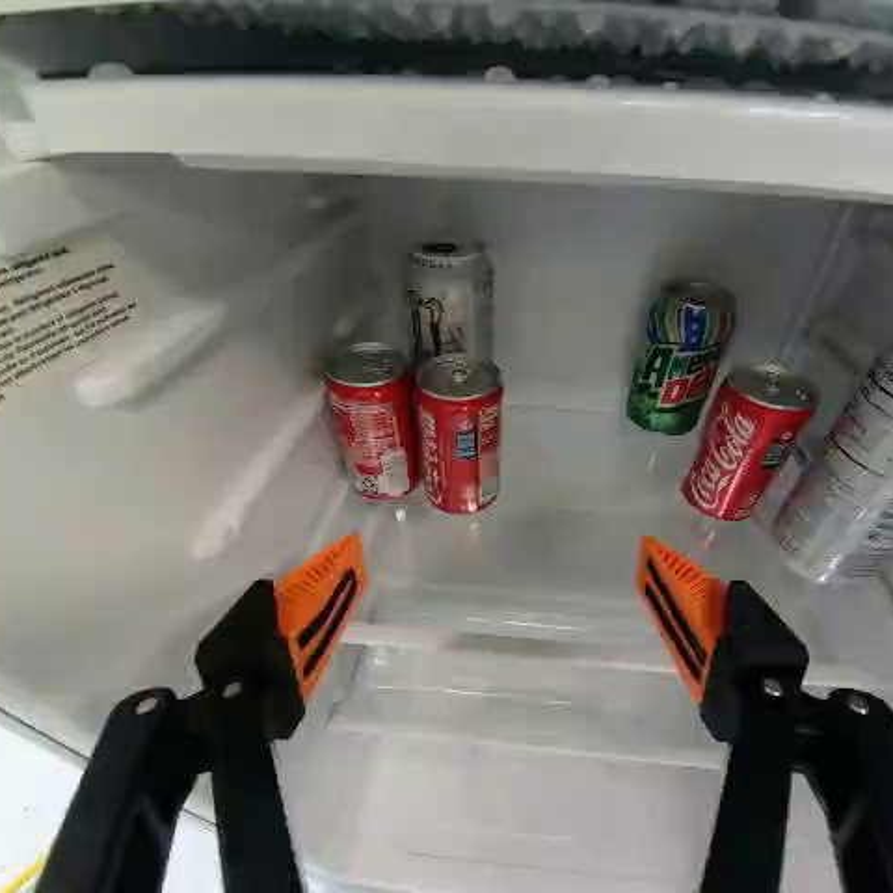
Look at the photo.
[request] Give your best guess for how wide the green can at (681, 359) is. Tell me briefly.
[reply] Measured across, the green can at (681, 359) comes to 6 cm.
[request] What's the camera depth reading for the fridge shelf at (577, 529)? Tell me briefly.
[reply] The distance between the lens and the fridge shelf at (577, 529) is 40 cm.
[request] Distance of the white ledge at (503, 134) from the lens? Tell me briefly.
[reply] The estimated depth of the white ledge at (503, 134) from the camera is 10 cm.
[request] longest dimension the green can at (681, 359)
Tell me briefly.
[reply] In real life, the green can at (681, 359) is about 13 cm long.
